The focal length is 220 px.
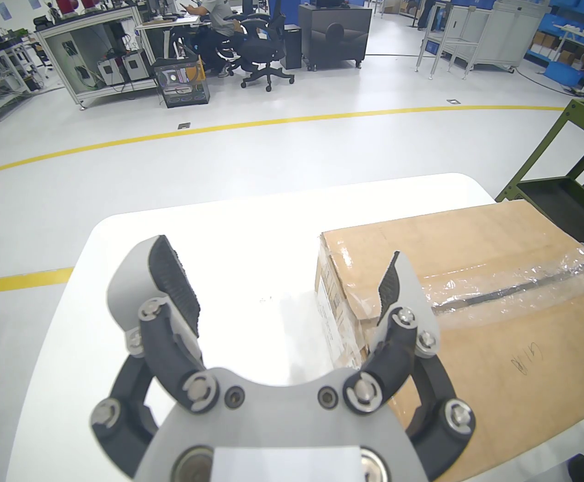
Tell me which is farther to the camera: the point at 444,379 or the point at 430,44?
the point at 430,44

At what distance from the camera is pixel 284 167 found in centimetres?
161.7

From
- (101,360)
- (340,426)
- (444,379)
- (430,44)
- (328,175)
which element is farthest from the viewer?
(430,44)

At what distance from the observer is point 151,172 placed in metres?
1.584

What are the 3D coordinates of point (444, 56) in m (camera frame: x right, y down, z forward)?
(2.429, -2.918, 3.298)

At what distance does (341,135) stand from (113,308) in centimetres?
210.2

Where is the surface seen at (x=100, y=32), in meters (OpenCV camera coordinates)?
(-2.146, -2.354, 2.118)

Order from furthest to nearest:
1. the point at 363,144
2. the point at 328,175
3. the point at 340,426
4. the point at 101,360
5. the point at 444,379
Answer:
the point at 363,144, the point at 328,175, the point at 101,360, the point at 444,379, the point at 340,426

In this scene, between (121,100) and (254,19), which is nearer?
(254,19)

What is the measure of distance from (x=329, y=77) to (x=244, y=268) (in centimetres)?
315.4

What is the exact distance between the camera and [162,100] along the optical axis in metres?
2.354

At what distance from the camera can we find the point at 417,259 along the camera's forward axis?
23.8 cm

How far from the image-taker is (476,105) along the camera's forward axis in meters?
2.349

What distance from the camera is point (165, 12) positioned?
2150mm

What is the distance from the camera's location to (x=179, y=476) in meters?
0.044

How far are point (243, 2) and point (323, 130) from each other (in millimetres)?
2148

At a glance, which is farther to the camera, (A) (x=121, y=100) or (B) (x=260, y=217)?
(A) (x=121, y=100)

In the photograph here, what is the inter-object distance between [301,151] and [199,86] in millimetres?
1460

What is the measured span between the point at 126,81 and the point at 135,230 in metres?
2.961

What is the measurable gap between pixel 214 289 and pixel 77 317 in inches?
10.31

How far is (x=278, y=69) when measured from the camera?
8.688 ft

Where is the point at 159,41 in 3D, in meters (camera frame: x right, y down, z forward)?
(-1.391, -2.099, 2.106)

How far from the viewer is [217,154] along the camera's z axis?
1713 millimetres
